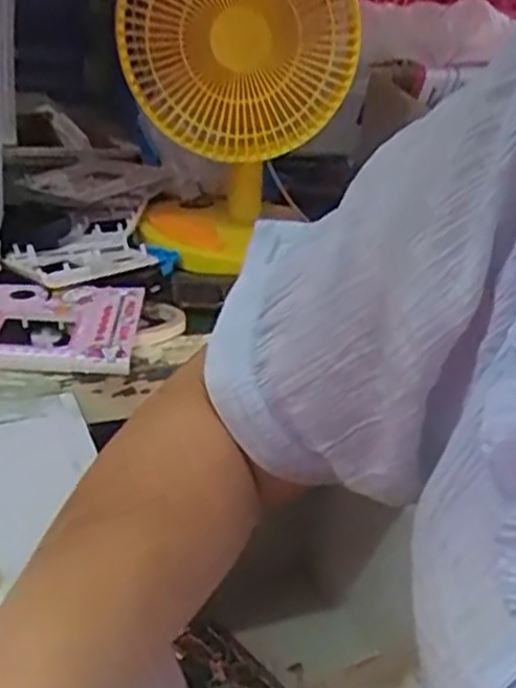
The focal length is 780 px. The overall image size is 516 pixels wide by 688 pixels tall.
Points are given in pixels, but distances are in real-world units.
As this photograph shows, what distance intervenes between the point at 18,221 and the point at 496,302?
634mm

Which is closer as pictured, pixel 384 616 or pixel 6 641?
pixel 6 641

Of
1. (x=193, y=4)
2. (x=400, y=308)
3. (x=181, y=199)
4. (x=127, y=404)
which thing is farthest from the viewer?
(x=181, y=199)

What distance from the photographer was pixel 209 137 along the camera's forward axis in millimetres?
758

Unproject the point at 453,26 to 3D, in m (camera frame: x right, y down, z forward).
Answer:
(0.397, -0.640, 1.597)

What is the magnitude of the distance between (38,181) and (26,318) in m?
0.358

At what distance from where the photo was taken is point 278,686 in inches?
36.22

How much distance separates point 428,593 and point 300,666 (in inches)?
27.24

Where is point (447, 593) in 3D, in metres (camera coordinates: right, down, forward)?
(0.073, 0.096, 0.295)

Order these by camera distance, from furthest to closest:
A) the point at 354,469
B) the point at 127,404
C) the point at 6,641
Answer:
the point at 127,404, the point at 354,469, the point at 6,641

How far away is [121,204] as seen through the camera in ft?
2.877

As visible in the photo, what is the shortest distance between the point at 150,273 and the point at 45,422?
0.199m

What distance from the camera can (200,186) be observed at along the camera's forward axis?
919 mm

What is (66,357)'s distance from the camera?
1.906ft

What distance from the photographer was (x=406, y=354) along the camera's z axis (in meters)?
0.289

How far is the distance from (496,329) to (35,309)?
44.8 centimetres

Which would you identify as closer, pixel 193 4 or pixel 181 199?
pixel 193 4

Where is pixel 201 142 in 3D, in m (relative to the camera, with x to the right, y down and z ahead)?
(-0.054, -0.192, 0.761)

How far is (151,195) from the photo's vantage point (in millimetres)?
916

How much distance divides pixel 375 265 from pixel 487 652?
15.0 cm

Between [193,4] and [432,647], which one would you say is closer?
[432,647]

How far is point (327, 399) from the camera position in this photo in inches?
12.83

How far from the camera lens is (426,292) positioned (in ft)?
0.912
